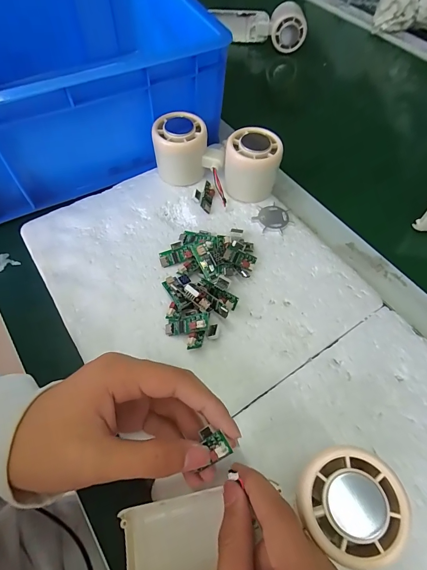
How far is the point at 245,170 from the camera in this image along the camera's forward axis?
329 millimetres

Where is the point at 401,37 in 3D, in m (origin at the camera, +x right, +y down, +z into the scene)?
(0.335, -0.440, 0.588)

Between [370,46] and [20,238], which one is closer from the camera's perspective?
[20,238]

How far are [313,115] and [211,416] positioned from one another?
2.539ft

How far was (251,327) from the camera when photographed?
0.938ft

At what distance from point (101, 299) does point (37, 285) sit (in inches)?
2.94

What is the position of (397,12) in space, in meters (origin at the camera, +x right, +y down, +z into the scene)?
(0.320, -0.473, 0.573)

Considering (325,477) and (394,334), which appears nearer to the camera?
(325,477)

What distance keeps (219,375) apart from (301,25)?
567 millimetres

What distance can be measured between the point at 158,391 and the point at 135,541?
10.0cm

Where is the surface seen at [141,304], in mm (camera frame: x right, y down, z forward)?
(-64, 17, 295)

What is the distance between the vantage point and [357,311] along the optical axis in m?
0.294

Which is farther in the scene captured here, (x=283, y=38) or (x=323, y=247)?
(x=283, y=38)

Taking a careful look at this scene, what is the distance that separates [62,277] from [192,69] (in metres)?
0.235

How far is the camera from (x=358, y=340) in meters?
0.281

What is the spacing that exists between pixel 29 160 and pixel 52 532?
0.361m

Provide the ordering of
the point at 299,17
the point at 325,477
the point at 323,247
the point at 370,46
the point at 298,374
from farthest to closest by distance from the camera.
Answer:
the point at 370,46 > the point at 299,17 > the point at 323,247 > the point at 298,374 > the point at 325,477

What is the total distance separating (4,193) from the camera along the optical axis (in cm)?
33.7

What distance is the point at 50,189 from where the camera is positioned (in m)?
0.361

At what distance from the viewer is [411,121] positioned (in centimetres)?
71.2

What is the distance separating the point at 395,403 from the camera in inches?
10.08

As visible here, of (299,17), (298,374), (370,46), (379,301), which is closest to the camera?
(298,374)

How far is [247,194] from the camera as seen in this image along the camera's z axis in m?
0.352
